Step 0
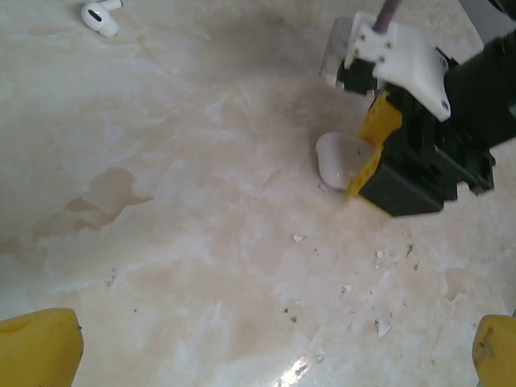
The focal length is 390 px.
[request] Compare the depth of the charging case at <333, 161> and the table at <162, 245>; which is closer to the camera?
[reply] The table.
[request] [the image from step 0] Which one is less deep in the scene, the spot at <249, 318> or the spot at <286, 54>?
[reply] The spot at <249, 318>.
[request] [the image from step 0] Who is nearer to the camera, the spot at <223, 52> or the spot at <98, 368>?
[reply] The spot at <98, 368>.
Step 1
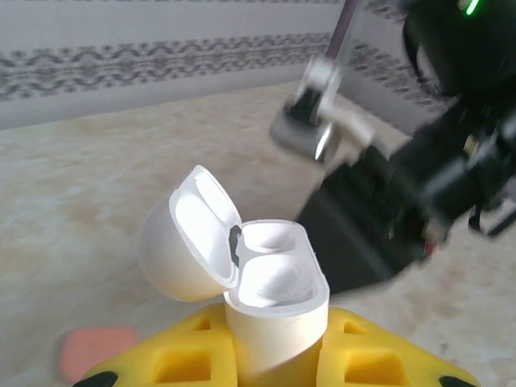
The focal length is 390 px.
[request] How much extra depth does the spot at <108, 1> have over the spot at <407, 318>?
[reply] About 13.4 cm.
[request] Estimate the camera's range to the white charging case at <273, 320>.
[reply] About 7.0 cm.
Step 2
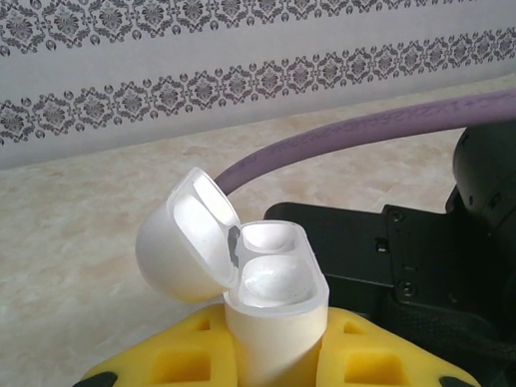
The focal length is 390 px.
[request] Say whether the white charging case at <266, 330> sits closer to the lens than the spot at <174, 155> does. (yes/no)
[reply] Yes.
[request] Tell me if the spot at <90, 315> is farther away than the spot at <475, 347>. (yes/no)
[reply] Yes.
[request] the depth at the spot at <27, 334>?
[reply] About 40.5 cm.
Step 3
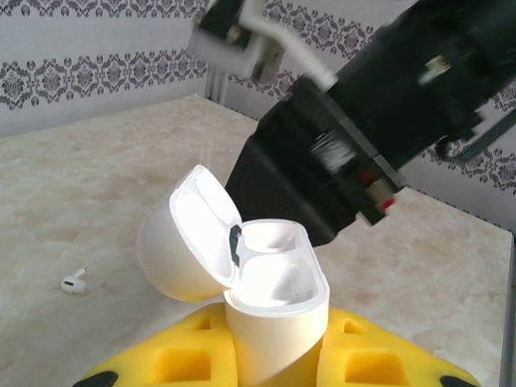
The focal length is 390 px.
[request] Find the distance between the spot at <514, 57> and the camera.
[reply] About 15.1 cm.
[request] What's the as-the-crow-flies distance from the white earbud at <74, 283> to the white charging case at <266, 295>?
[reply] About 34.8 cm.
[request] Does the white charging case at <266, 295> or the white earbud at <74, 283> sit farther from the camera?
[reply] The white earbud.
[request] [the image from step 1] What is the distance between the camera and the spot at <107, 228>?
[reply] About 45.7 cm.
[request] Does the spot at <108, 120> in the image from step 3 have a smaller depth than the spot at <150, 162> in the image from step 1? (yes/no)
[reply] No.
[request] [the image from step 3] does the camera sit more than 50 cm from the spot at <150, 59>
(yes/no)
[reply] Yes.
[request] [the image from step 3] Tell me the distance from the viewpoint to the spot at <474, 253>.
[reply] About 56.4 cm.
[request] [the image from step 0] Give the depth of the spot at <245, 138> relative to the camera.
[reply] About 28.2 cm.
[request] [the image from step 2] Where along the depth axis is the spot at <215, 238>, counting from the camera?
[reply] About 8.5 cm.
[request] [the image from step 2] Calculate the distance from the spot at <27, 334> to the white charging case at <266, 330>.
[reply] About 42.5 cm.
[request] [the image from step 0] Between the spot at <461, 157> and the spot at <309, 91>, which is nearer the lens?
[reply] The spot at <461, 157>.
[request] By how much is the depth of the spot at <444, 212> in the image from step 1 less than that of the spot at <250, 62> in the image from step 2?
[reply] 46.5 cm.
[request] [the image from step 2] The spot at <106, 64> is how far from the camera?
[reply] About 60.7 cm.
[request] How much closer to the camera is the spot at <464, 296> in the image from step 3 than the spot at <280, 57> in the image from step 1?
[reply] 37.1 cm.
